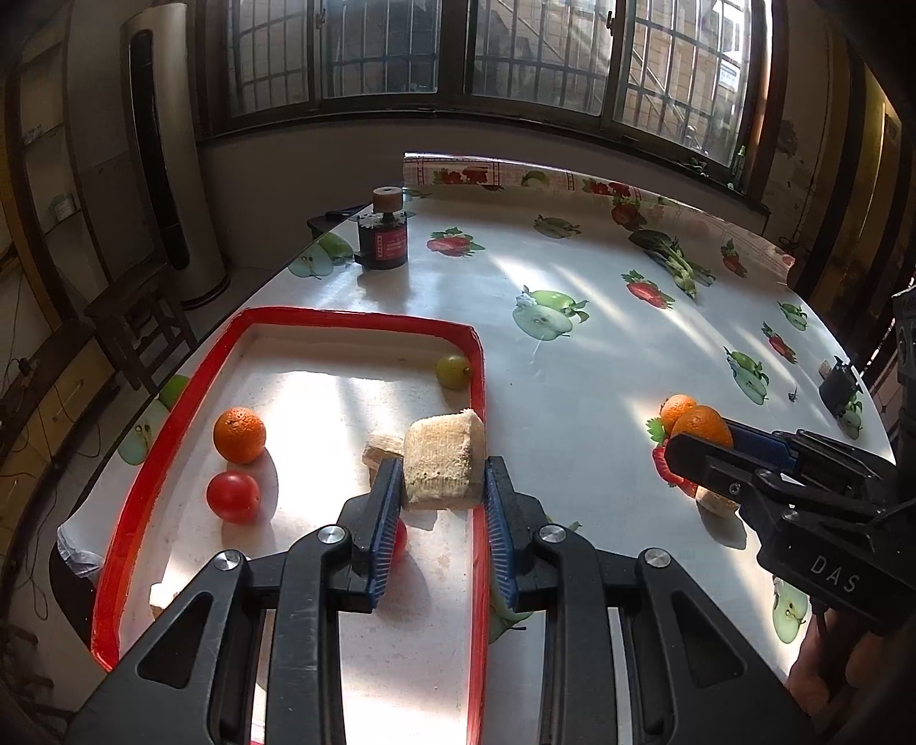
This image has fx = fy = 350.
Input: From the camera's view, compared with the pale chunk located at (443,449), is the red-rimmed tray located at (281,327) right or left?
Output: left
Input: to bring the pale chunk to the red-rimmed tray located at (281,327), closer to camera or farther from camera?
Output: farther
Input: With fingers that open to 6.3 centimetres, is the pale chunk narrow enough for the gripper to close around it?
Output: Yes
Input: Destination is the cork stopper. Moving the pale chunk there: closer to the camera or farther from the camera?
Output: farther
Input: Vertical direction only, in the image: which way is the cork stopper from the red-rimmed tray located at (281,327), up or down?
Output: up
